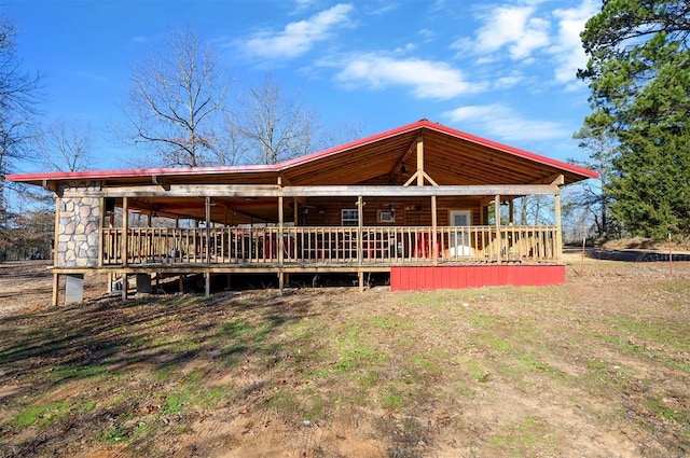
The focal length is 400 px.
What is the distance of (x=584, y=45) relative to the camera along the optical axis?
17.2m

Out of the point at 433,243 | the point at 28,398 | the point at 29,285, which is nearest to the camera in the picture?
the point at 28,398

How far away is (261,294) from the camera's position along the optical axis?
10719 millimetres

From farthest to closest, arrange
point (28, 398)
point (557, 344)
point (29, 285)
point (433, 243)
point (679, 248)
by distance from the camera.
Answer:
point (679, 248) → point (29, 285) → point (433, 243) → point (557, 344) → point (28, 398)

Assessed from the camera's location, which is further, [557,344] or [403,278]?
[403,278]

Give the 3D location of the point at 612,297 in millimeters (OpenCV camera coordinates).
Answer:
(6085, 1567, 8984)

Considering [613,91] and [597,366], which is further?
[613,91]

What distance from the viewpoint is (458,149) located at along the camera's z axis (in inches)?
454

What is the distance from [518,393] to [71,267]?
11119 mm

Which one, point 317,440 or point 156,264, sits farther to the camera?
point 156,264

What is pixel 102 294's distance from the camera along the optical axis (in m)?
12.1

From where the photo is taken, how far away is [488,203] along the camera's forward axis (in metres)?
15.5

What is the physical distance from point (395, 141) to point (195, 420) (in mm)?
8822

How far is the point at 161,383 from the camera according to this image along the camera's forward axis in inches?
189

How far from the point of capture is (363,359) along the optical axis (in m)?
5.45

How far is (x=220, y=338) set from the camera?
22.2ft

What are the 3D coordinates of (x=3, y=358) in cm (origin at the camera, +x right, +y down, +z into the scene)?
(-522, 198, 605)

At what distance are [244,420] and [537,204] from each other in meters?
51.1

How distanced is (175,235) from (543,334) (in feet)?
30.7

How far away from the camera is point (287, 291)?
36.3 ft

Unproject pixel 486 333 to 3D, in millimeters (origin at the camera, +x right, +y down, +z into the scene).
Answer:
(2342, 1728, 6535)

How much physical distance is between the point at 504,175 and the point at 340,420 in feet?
37.1

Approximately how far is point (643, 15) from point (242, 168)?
53.0 ft
